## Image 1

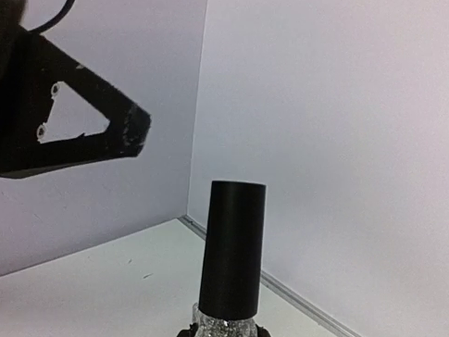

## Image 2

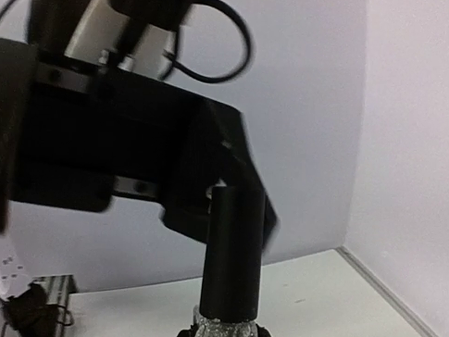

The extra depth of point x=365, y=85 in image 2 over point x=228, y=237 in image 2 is 65 cm.
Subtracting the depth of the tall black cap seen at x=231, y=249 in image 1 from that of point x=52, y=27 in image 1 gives 41 cm.
